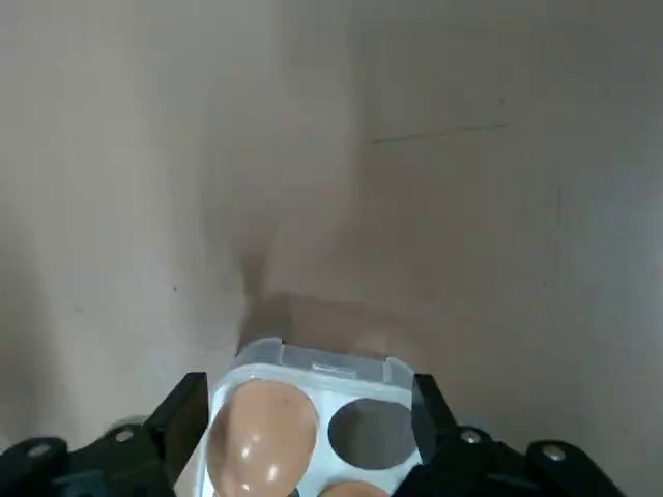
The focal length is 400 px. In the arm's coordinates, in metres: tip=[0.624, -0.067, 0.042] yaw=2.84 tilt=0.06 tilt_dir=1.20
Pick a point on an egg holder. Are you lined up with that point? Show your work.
Egg holder: pixel (320, 361)
Spot straight below the gripper: (314, 364)
Gap right in the picture ≈ 0.001 m
Gap up in the picture ≈ -0.005 m
Picture right, in the arm's axes = (cos(yaw), sin(yaw)) = (cos(2.84), sin(2.84)) = (-0.955, 0.297)
Picture up, in the arm's axes = (-sin(yaw), cos(yaw)) = (-0.297, -0.955)
Move = gap right × picture right + gap up × picture up = 0.001 × (-0.955, 0.297) + (-0.005) × (-0.297, -0.955) = (0.001, 0.005) m
Target = tip + move = (0.624, -0.067) + (0.001, 0.005) = (0.625, -0.062) m
Distance to move = √(0.001² + 0.005²) = 0.005 m
Lined up (within 0.02 m)? 0.005 < 0.02, so yes
